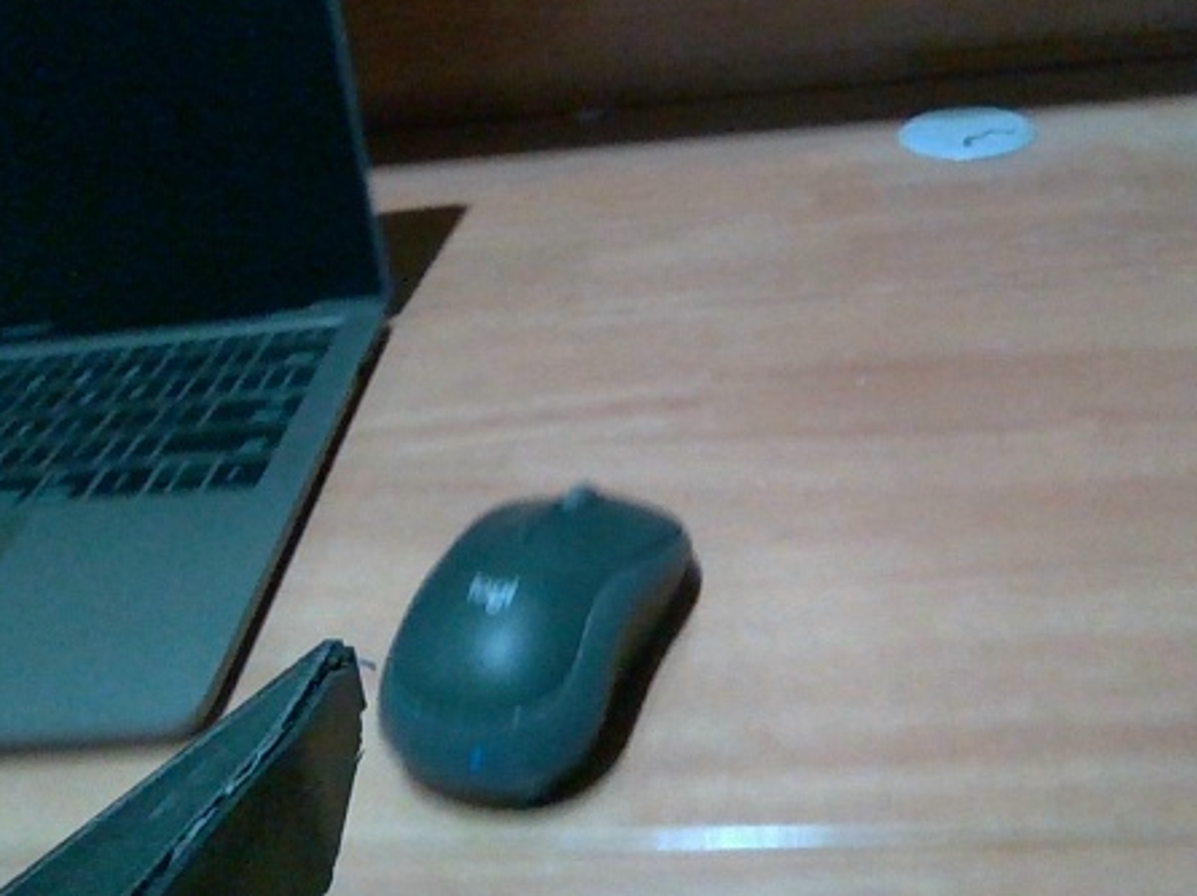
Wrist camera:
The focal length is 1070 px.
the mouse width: 5.2 cm
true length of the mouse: 8.4 cm
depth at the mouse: 23.3 cm
